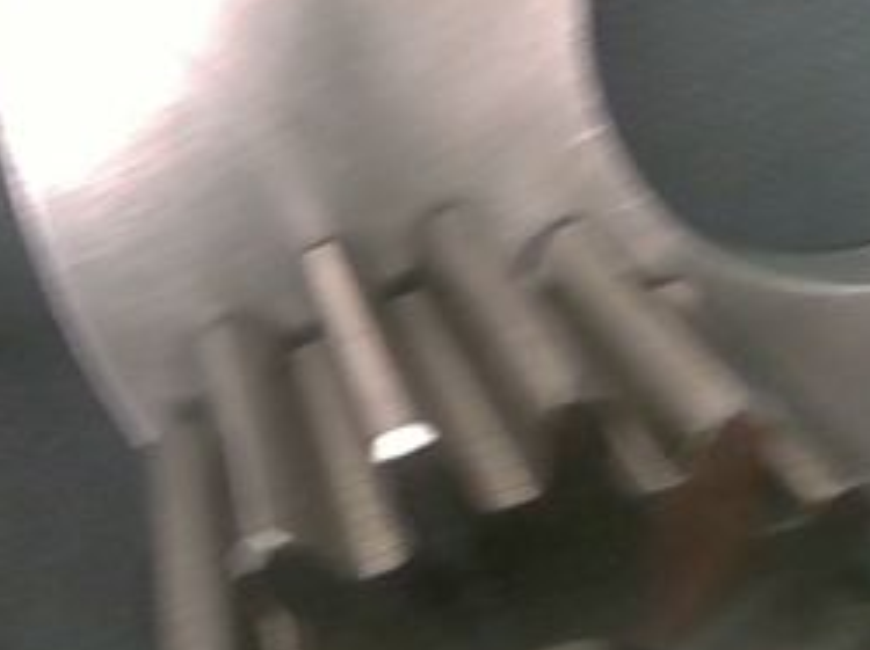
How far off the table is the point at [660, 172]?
0.0 cm
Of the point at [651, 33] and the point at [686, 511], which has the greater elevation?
the point at [686, 511]
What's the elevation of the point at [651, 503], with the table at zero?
3.9 cm
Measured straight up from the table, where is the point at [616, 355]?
2.7 cm
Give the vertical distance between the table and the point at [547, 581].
3.9 cm
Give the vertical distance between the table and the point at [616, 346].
2.6 cm
